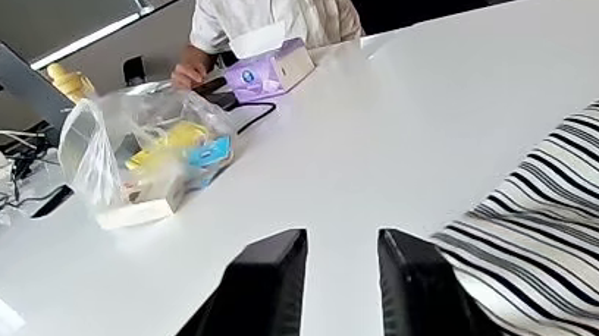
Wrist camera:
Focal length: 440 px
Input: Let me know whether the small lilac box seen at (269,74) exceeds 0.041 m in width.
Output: Yep.
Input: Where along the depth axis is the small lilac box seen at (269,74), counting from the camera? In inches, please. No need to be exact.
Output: Approx. 30 in.
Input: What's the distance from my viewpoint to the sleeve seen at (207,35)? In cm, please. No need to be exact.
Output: Approx. 113 cm.
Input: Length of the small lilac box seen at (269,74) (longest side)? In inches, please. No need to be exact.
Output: Approx. 6 in.
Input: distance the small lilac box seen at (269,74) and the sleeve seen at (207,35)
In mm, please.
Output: Approx. 489 mm.
